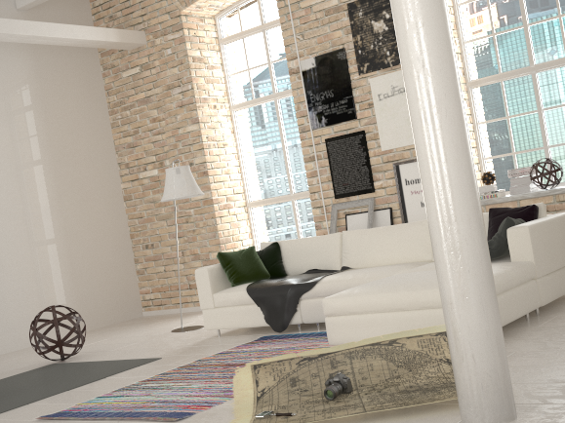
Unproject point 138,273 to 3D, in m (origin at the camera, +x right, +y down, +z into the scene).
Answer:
(-1.95, 0.84, 11.65)

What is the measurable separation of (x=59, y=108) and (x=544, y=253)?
677cm

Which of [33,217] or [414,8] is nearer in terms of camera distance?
[414,8]

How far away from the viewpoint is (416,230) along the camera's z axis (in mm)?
7718

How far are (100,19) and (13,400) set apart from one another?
6.55 metres

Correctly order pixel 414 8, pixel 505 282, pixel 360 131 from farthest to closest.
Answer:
pixel 360 131
pixel 505 282
pixel 414 8

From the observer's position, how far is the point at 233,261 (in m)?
8.25

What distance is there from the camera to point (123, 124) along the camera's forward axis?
11538 mm

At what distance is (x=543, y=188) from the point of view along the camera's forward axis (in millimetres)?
8539

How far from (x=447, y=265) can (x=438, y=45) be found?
3.10 ft

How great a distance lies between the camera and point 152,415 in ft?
16.7

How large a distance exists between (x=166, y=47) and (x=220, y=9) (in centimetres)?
86

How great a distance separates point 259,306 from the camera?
25.6ft

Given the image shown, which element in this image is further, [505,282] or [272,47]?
[272,47]

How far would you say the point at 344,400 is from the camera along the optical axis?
4.69 m

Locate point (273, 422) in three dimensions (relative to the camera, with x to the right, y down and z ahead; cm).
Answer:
(-5, 107, 440)

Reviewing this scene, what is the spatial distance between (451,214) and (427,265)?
10.8 ft

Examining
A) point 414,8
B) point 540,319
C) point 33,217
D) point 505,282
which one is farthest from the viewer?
point 33,217

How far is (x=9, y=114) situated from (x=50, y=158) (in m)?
0.76

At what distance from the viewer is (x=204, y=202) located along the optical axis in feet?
35.6

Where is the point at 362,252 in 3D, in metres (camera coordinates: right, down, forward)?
(0.73, 0.38, 7.99)

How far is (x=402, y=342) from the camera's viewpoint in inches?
202

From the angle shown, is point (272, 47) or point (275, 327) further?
point (272, 47)
